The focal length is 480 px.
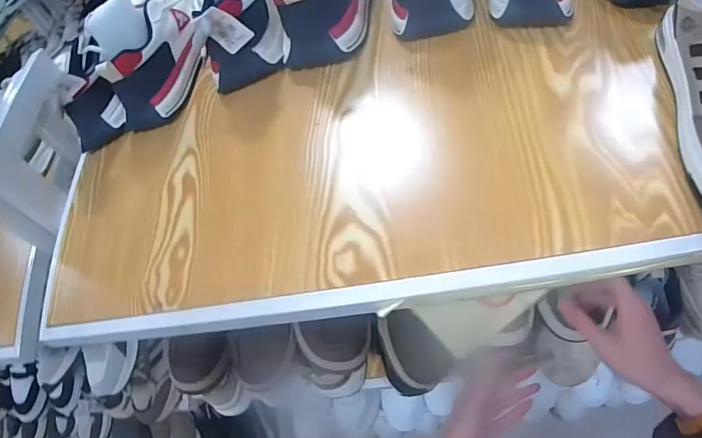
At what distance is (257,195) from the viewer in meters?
0.449

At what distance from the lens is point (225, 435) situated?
1.114m

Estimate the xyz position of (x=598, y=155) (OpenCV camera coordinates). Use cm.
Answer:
(20.3, -5.6, 35.6)

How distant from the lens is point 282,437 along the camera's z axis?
114.6 centimetres

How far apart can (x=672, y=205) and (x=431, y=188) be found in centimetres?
20.0

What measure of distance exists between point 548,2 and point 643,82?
123 mm

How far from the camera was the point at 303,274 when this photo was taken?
39.4 cm

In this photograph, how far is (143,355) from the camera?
773mm

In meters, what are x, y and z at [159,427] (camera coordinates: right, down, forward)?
(-0.573, 0.558, 1.183)

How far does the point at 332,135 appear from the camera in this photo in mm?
452

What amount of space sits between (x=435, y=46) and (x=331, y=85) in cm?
11.4

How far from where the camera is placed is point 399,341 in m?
0.622

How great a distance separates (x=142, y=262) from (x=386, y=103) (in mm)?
297

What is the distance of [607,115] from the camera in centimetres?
37.0

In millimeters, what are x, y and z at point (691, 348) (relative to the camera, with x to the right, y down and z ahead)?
(721, 281, 809)

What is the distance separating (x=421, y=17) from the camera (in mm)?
458
